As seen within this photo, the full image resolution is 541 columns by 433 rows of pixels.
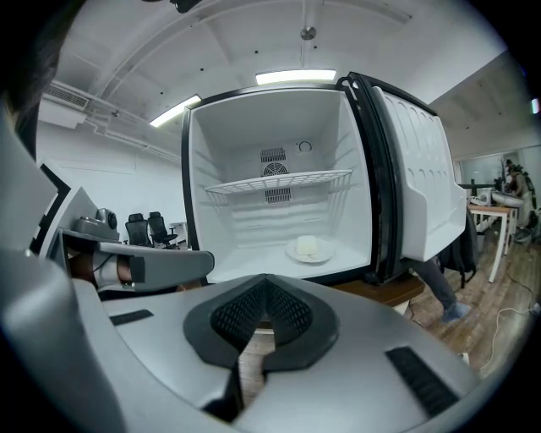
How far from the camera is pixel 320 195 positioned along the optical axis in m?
0.438

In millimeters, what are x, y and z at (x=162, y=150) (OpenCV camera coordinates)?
(-3463, -2061, 3191)

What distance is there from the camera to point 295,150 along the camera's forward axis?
0.430 metres

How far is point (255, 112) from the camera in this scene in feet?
0.918

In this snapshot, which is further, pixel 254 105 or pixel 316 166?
pixel 316 166

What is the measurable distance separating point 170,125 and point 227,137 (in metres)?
4.130

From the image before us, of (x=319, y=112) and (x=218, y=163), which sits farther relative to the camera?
(x=218, y=163)

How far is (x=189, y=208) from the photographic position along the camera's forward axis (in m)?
0.249

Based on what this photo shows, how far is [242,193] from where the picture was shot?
1.483 ft

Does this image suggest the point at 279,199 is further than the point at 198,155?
Yes

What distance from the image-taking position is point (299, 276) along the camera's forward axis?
9.80 inches

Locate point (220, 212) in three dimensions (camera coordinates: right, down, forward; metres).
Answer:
(-0.144, -0.005, 0.363)

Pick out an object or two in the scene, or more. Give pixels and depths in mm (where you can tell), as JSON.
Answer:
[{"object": "plate", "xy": [325, 251], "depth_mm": 326}, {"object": "wire shelf", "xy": [279, 182]}]

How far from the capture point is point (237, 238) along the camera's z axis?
461 mm

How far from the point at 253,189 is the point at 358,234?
315mm

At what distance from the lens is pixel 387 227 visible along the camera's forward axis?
198mm

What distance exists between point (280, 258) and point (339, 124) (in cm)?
38.9

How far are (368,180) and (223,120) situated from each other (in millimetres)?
379
